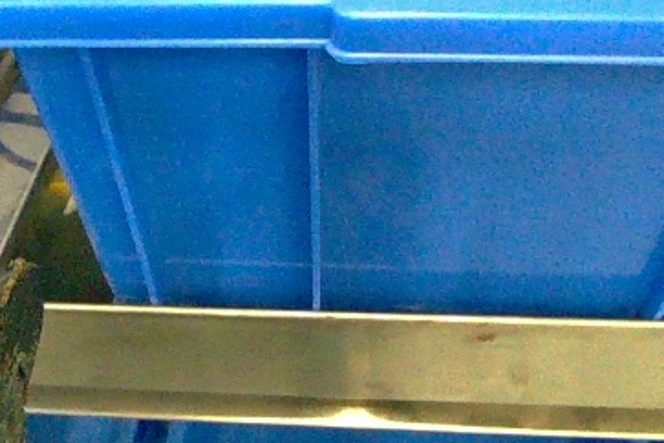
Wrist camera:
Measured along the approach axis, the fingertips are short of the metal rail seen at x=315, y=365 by 12.3 cm.
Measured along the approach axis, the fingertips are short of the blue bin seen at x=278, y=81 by 11.5 cm.
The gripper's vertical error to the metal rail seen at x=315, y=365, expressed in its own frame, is 15.0 cm down.
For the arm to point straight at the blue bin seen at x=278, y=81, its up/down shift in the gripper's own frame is 2.4 cm down.
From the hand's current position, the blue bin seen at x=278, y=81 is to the left.
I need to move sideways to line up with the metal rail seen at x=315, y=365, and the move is 0.5 cm left.
